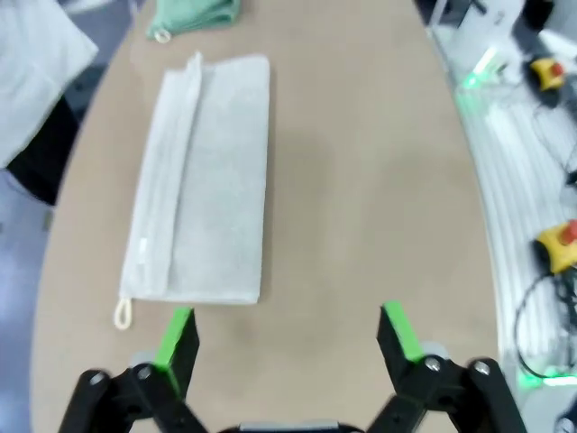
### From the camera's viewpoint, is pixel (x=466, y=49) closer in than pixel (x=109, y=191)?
no

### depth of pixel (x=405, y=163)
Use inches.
16.1 inches

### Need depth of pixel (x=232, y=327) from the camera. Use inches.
13.2 inches

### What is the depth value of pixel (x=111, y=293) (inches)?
13.7 inches

